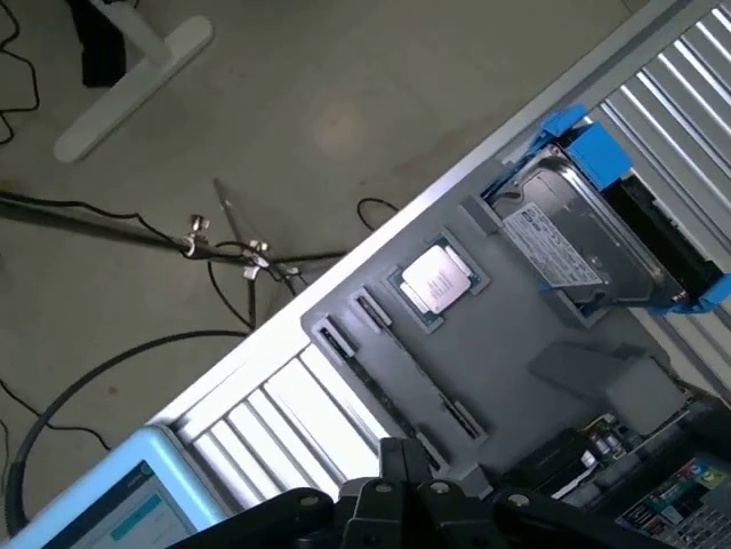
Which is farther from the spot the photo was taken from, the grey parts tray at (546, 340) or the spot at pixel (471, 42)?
The spot at pixel (471, 42).
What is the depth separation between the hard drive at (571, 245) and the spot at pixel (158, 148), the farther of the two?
1.0 m.
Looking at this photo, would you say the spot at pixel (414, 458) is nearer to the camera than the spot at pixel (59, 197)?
Yes.
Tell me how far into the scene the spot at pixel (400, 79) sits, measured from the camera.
1.2 m.
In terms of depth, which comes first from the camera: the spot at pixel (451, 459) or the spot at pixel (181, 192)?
The spot at pixel (451, 459).
